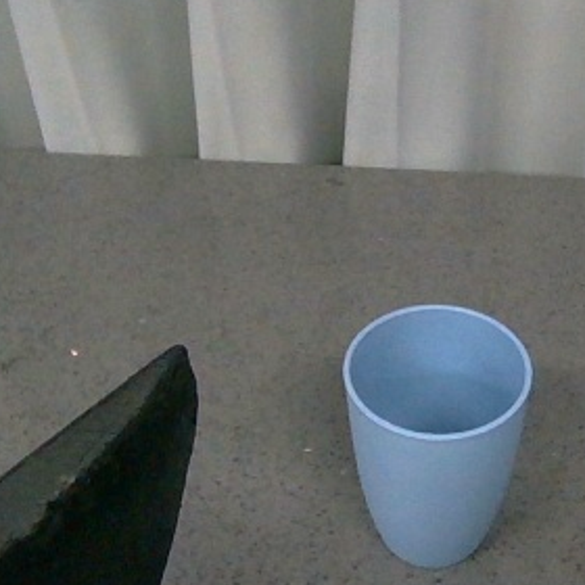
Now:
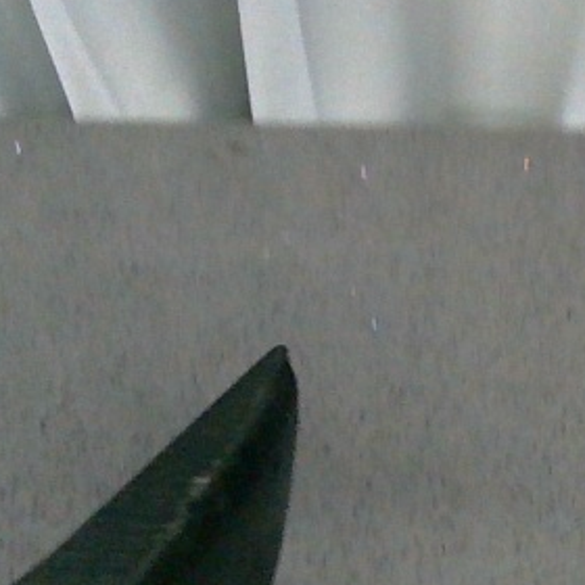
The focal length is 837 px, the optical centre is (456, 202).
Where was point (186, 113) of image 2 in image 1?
[291, 158]
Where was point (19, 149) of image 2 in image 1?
[160, 176]
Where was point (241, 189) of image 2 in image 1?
[340, 208]
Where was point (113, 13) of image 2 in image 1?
[254, 72]
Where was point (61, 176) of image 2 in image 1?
[196, 196]
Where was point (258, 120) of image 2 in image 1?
[348, 163]
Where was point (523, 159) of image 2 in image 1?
[559, 194]
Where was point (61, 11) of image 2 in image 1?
[216, 67]
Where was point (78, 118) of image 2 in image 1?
[204, 156]
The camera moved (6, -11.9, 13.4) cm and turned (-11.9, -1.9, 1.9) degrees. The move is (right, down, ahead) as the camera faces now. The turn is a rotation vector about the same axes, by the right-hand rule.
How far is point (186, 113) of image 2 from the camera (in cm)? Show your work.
In image 1: (291, 158)
Lens distortion: small
Without the rotation = (291, 158) rotated by (11.9, 1.9, -1.9) degrees = (311, -15)
Shift in y = -15 - 113 = -128 px
Pixels from centre = -15 - 202 = -217 px
Depth = (focal length * move down - pixels from centre * move ahead) / shift = (837 * (-11.9) - (-217) * 13.4) / (-128) = (-9960.3 - (-2907.8)) / (-128) = -7052.5 / (-128) = 55.1 cm
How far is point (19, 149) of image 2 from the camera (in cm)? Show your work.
In image 1: (160, 176)
Lens distortion: small
Without the rotation = (160, 176) rotated by (11.9, 1.9, -1.9) degrees = (180, 9)
Shift in x = 180 - 19 = 161 px
Pixels from centre = 180 - 456 = -276 px
Depth = (focal length * move right - pixels from centre * move ahead) / shift = (837 * 6 - (-276) * 13.4) / 161 = (5022 - (-3698.4)) / 161 = 8720.4 / 161 = 54.2 cm
